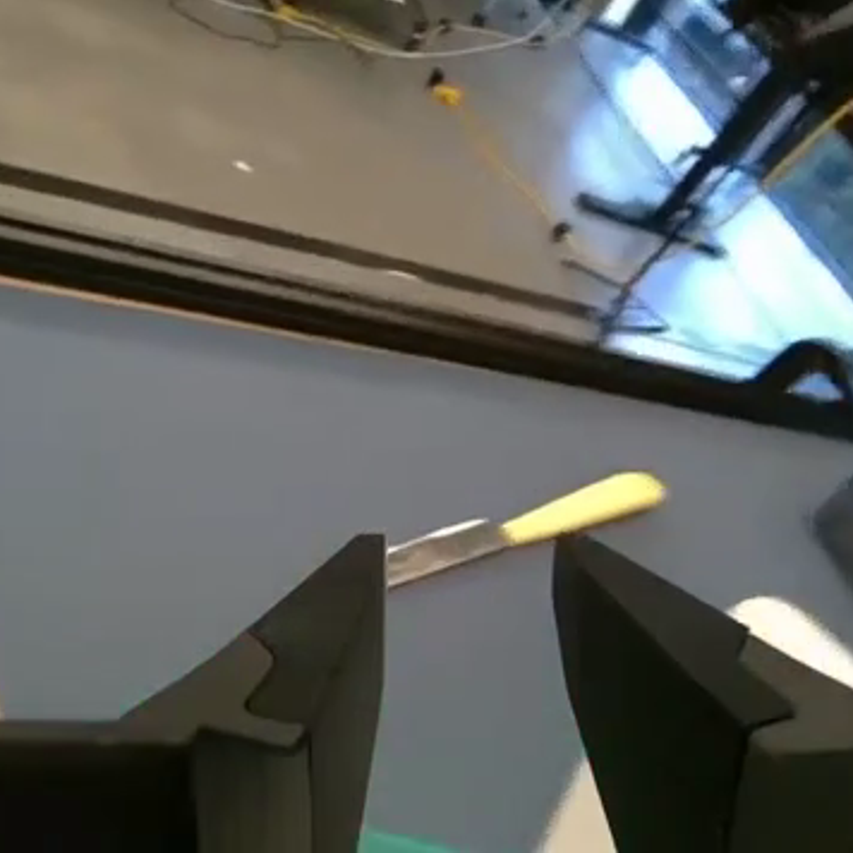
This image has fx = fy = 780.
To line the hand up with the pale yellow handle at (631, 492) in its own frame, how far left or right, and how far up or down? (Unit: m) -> The in-plane displacement from the gripper axis to the pale yellow handle at (631, 492) amounts to 0.106 m right and 0.106 m down.
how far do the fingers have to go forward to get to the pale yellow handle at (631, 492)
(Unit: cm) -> 25.7 cm in the pointing direction.
